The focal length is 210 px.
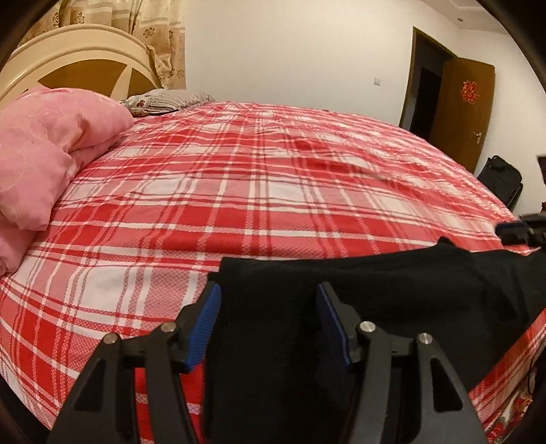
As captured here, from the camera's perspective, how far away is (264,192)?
257 mm

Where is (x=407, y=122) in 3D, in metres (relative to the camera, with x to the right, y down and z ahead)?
(3.029, -2.375, 3.252)

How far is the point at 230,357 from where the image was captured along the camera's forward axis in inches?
4.03

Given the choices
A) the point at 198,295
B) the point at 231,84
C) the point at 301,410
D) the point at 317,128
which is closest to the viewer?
the point at 301,410

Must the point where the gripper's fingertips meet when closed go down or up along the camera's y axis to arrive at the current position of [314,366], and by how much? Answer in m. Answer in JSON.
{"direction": "down", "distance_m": 0.040}

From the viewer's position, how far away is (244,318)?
0.116m

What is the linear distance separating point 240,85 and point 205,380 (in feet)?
7.532

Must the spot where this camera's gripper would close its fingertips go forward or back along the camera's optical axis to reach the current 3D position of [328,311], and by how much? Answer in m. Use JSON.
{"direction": "back", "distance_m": 0.039}

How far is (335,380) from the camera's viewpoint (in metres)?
0.090

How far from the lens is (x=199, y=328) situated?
7.9 cm

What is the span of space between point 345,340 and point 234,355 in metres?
0.066

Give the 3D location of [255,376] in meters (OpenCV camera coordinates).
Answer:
(-0.006, 0.079, 0.095)

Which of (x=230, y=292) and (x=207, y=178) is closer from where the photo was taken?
(x=230, y=292)

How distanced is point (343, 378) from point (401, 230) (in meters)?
0.201

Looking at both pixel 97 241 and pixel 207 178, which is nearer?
pixel 97 241

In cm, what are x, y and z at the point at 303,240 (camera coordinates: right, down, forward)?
(3.5, 0.7, 19.5)

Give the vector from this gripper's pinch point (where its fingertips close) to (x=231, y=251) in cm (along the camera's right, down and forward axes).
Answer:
(-3.0, -1.8, 4.7)

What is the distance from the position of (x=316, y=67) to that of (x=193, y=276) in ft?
7.806

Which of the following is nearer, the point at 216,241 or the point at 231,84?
the point at 216,241

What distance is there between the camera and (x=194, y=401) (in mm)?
91

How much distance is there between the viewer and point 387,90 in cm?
174.0

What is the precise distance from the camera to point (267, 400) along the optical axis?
8.4 centimetres

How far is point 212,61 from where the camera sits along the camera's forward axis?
59.95 inches

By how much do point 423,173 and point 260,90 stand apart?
193.2cm

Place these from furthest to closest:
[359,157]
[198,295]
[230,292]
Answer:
[359,157] > [198,295] > [230,292]

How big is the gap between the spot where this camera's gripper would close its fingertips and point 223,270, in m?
0.030

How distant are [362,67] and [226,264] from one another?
261.2cm
